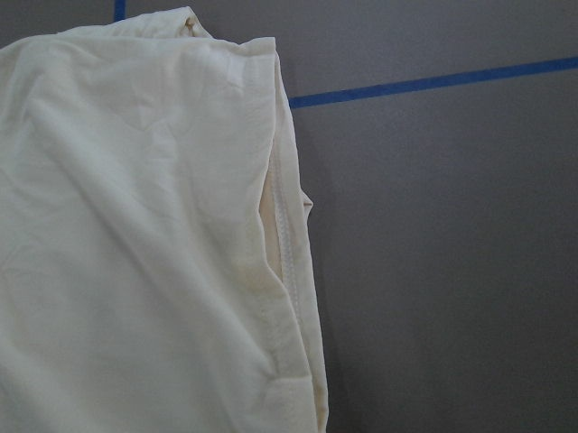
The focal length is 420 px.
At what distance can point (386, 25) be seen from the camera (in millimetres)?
336

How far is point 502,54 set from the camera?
1.036 feet

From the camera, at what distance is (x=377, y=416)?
0.226 m

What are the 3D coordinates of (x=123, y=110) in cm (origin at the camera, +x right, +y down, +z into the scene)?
(-12.2, -7.7, 30.5)

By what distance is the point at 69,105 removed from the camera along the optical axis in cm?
30.2

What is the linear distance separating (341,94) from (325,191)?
8.3 cm

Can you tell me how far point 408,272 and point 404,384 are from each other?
64 mm

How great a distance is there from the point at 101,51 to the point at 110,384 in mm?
238

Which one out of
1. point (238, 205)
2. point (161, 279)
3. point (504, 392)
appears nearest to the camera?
point (504, 392)

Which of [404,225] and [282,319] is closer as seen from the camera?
[282,319]

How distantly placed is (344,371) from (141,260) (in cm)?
14.2

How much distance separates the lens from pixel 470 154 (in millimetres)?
285

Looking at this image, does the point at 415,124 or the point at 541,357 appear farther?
the point at 415,124

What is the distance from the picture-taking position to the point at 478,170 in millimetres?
279

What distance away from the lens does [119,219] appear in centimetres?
27.5

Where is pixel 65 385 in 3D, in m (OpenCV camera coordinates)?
(-0.125, 0.095, 0.232)

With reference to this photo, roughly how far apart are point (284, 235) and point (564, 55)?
25.2 centimetres

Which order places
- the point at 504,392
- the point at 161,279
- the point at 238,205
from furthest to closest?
the point at 238,205 > the point at 161,279 > the point at 504,392

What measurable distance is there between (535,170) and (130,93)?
0.288 metres

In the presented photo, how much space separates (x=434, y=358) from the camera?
0.772 feet

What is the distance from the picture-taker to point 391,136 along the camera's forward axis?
0.295 meters

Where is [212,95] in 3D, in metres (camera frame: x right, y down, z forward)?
(-0.057, -0.088, 0.307)

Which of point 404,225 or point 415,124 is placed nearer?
point 404,225
